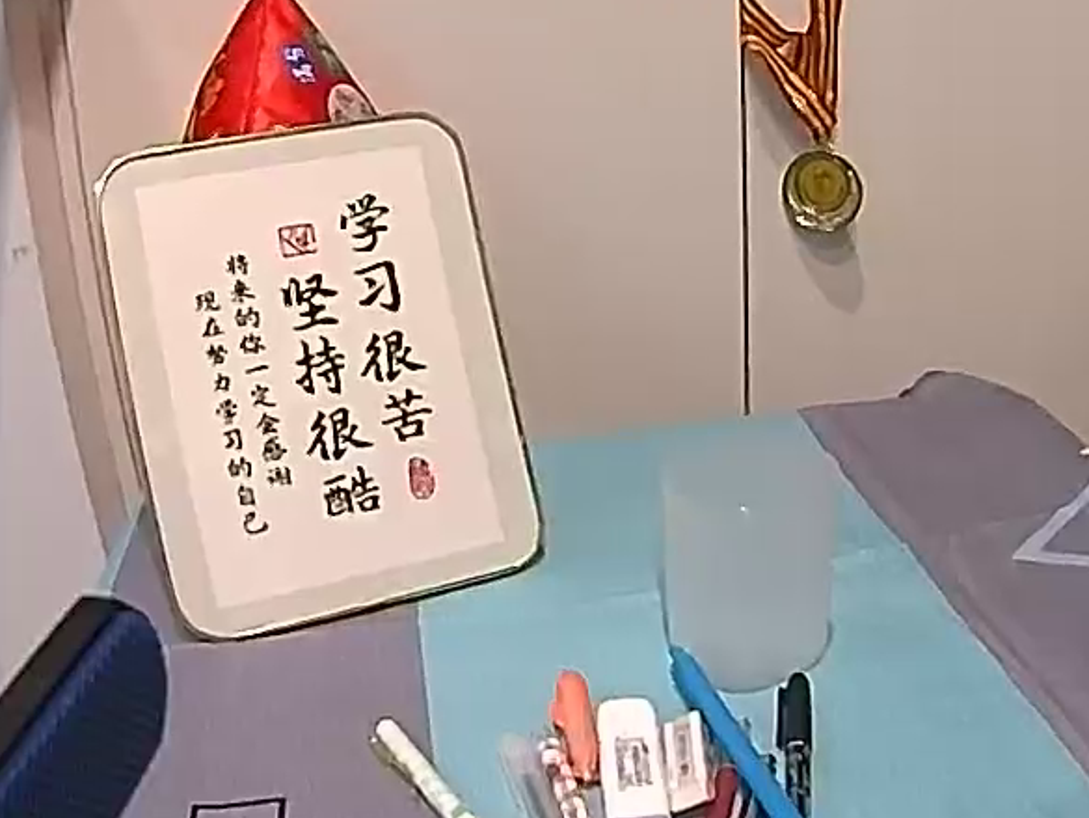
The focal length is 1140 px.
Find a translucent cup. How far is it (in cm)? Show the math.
Position in the image: (745, 507)
Edge pixels: (662, 557), (830, 555)
Span in pixels = √((830 - 662)² + (557 - 555)²) = 168 px
Actual span ≈ 7.1 cm
Distance from the camera = focal length × actual span / span in pixels = 1140 × 7.1 / 168 = 48.2 cm
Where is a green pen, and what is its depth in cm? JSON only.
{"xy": [393, 751], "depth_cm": 43.2}
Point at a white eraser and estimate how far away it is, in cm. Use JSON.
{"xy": [631, 776], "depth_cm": 40.6}
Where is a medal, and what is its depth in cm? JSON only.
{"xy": [808, 60], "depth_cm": 84.0}
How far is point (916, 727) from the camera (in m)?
0.447
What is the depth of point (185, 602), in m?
0.501
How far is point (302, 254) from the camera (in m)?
0.552
